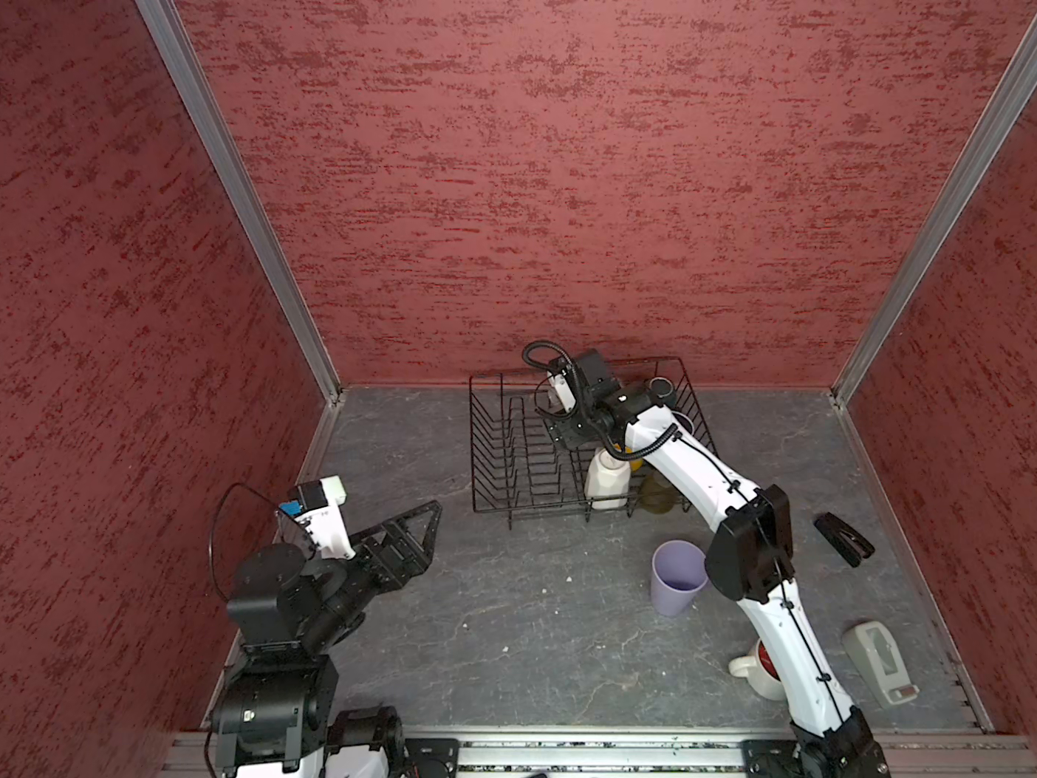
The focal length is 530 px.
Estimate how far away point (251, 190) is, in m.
0.910
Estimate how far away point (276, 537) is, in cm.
104.4
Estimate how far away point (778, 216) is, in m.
0.955
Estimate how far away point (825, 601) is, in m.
0.923
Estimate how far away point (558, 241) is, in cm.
98.3
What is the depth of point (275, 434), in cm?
104.2
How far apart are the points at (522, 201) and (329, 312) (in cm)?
48.4
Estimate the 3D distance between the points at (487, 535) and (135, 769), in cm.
57.4
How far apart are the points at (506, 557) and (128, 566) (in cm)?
53.5
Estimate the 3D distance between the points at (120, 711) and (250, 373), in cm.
54.0
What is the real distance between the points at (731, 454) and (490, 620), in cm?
61.8
